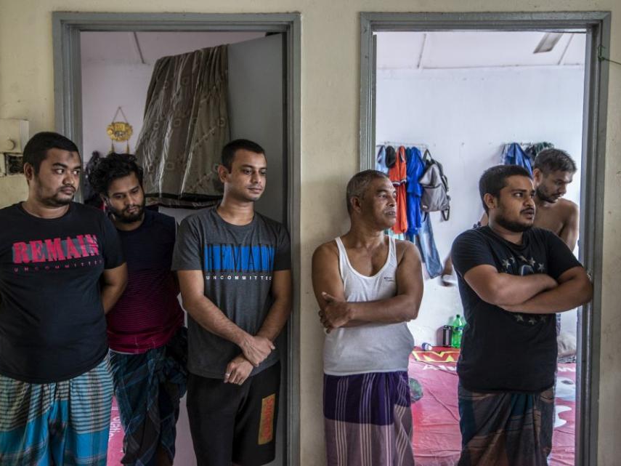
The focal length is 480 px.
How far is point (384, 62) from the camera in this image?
14.7 feet

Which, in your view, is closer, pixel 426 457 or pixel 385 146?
pixel 426 457

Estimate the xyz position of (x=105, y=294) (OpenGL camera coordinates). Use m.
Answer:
(-0.82, -0.25, -1.91)

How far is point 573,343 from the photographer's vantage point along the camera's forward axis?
423 centimetres

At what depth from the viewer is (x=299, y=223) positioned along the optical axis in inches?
81.7

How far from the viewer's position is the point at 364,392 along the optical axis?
6.20 ft

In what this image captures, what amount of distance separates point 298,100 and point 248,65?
1.51ft

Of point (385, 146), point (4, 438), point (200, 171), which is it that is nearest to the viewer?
point (4, 438)

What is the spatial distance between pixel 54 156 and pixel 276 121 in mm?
950

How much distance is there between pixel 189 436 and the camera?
2713 millimetres

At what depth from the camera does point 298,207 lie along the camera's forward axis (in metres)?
2.07

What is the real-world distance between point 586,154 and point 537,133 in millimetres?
2651

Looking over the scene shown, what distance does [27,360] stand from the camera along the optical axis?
5.60 ft

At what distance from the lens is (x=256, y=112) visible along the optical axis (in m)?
2.31

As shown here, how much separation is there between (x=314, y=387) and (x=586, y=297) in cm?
116

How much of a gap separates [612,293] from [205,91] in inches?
84.5

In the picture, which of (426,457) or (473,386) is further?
(426,457)

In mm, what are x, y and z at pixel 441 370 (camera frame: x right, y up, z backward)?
(1083, -1138, -3987)

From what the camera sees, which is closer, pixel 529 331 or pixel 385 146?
pixel 529 331

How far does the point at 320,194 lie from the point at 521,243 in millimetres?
855

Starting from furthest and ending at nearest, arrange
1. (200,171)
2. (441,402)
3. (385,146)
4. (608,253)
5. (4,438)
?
1. (385,146)
2. (441,402)
3. (200,171)
4. (608,253)
5. (4,438)

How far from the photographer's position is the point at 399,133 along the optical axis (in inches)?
181

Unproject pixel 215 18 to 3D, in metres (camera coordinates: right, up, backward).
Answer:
(-0.41, 0.91, -2.03)
